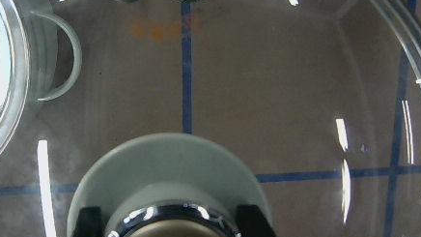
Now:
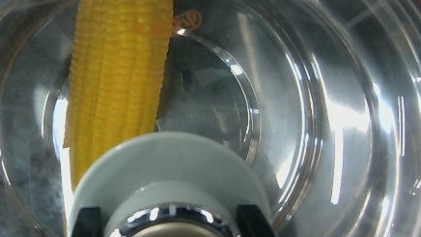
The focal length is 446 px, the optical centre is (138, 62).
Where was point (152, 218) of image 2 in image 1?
moved
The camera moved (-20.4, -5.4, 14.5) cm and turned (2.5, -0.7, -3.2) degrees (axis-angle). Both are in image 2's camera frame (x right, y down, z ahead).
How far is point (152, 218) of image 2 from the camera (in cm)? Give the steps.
Match in image 1: it moved, so can't triangulate
Depth by eye: about 13.2 cm
